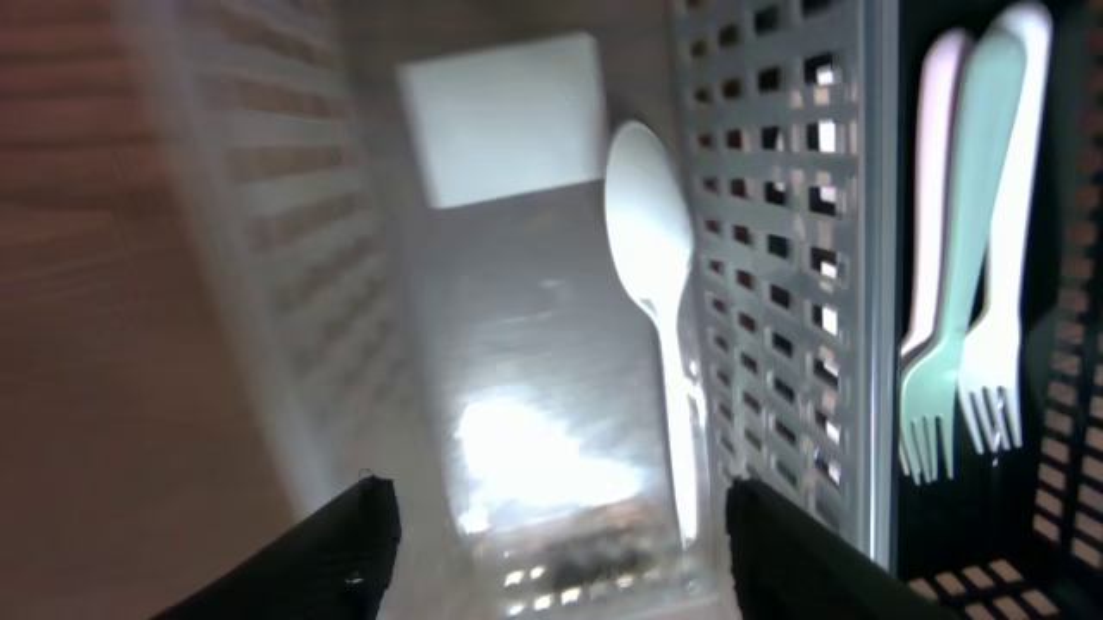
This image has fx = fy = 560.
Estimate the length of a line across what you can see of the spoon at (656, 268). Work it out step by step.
Physical size ≈ 13.3 cm
Edges: (628, 123), (695, 461)
Size in the image = sqrt((695 - 628)^2 + (461 - 123)^2) = 345 px
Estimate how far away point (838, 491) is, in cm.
14.1
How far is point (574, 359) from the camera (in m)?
0.208
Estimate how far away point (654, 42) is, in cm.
17.9
